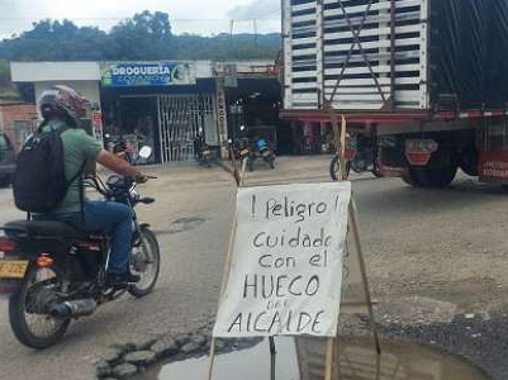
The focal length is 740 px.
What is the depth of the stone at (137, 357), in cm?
478.5
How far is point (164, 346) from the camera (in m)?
4.963
